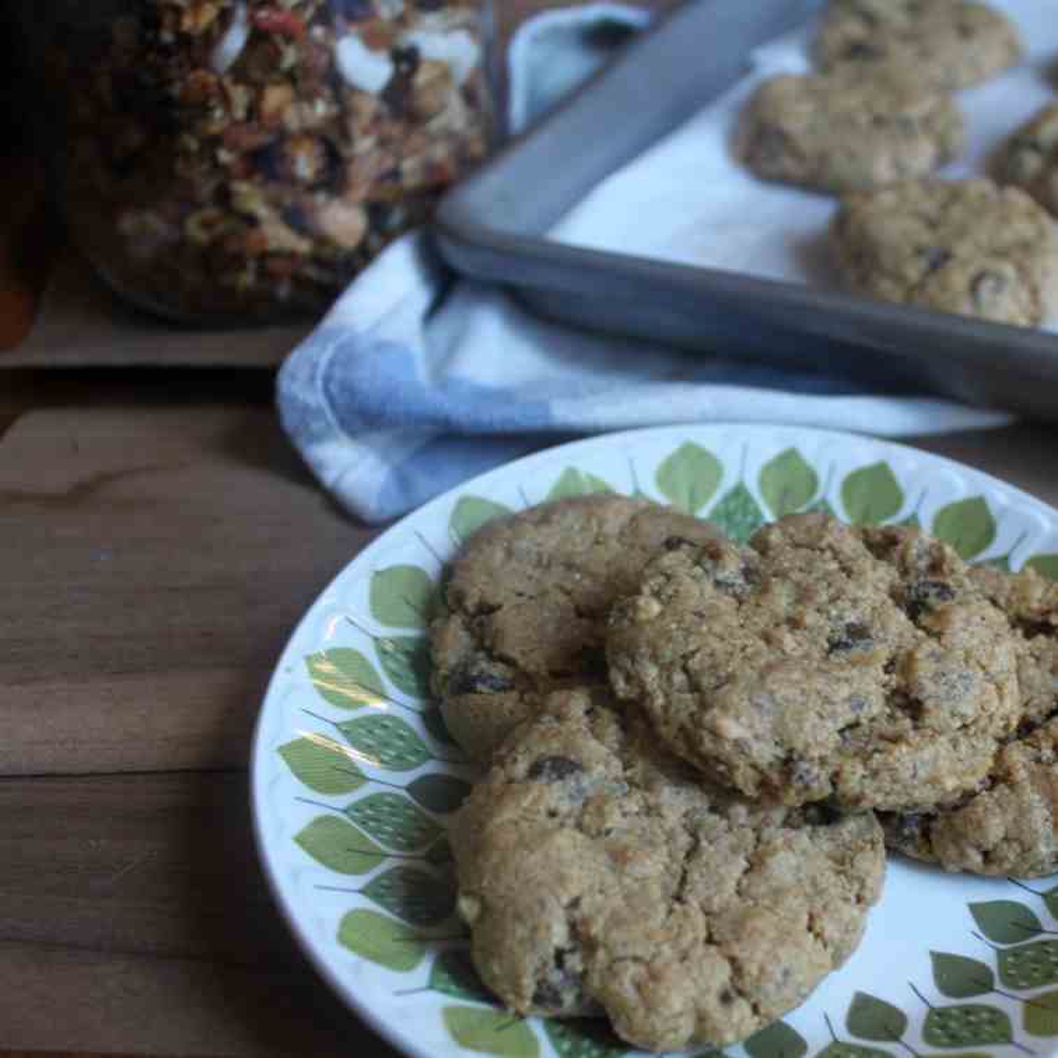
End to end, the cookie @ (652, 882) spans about 0.075 meters.
